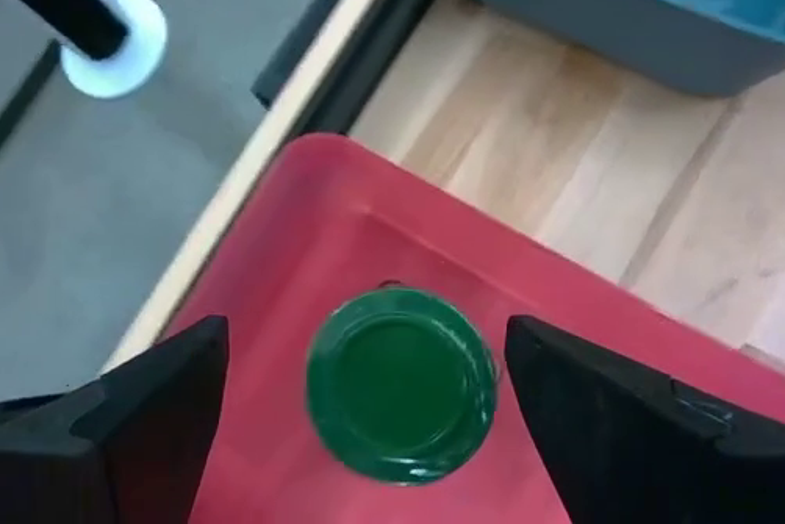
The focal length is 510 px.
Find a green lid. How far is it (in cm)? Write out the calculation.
Location: (401, 391)
Opposite edges: (401, 287), (401, 482)
Span in the image = 482 - 287 = 195 px
Physical span ≈ 4.4 cm
Depth = focal length · physical span / span in the image = 510 · 4.4 / 195 = 11.5 cm
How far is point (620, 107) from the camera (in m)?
0.223
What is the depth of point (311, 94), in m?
0.240
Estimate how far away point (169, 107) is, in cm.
125.9
